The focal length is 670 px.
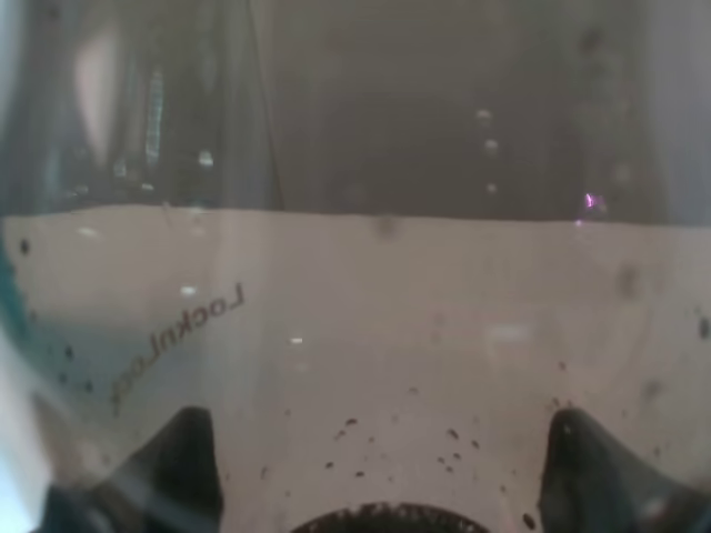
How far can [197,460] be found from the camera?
107 mm

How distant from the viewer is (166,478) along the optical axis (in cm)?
9.6
